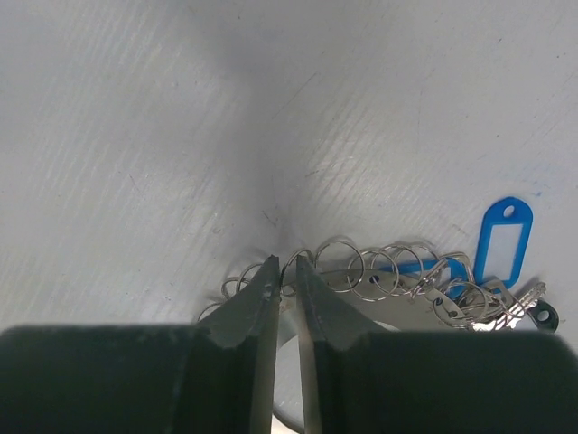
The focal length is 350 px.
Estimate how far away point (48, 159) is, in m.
0.14
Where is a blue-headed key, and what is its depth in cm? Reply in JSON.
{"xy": [504, 238], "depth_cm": 16.4}
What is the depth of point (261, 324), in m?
0.08
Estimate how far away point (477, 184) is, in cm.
15.3
